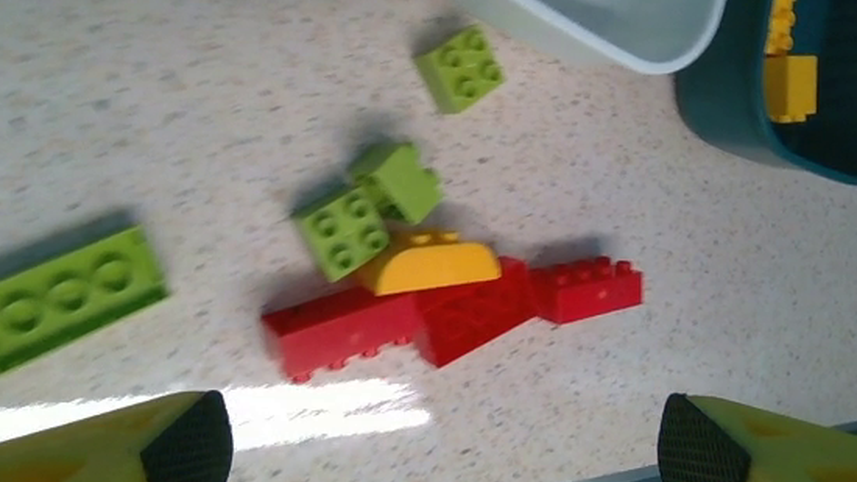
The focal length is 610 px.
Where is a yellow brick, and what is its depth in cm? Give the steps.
Pixel: (790, 74)
Edge pixels: (790, 55), (790, 122)
Span in pixels = 122 − 55 = 67 px
Real span ≈ 4.4 cm
Depth = focal length × real span ÷ span in pixels = 610 × 4.4 ÷ 67 = 40.1 cm
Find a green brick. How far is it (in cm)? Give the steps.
Pixel: (36, 311)
Edge pixels: (47, 263), (77, 338)
Span in pixels = √((77 − 47)² + (338 − 263)²) = 81 px
Real span ≈ 3.0 cm
Depth = focal length × real span ÷ span in pixels = 610 × 3.0 ÷ 81 = 22.6 cm
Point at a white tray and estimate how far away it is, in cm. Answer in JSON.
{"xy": [642, 7], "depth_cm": 33.4}
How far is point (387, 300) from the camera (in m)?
0.265
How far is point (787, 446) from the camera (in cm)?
7.1
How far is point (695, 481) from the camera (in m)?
0.081
